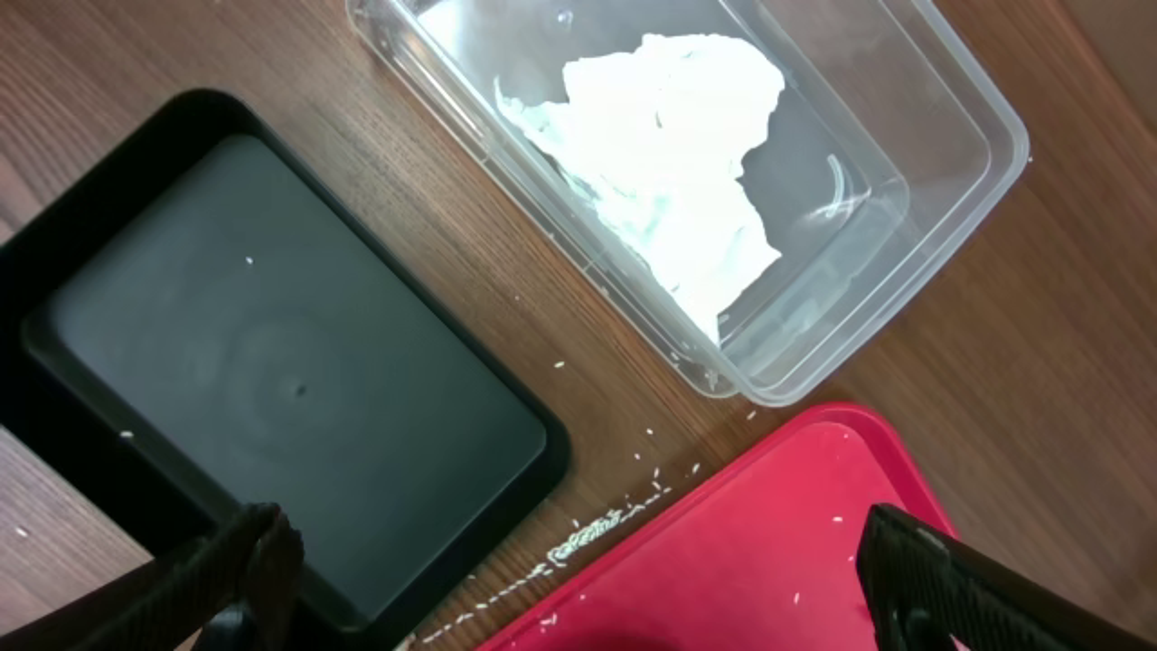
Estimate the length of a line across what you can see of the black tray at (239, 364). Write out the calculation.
True size: about 27.9 cm
Edge pixels: (60, 200), (448, 590)
Apparent size = sqrt((448 - 60)^2 + (590 - 200)^2) = 550 px
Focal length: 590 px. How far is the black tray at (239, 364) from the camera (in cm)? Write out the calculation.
Depth = focal length * true size / apparent size = 590 * 27.9 / 550 = 29.9 cm
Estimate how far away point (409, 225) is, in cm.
33.2
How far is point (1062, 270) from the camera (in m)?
0.395
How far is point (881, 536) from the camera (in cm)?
8.9
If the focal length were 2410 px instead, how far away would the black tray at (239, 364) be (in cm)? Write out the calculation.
Depth = focal length * true size / apparent size = 2410 * 27.9 / 550 = 122.3 cm
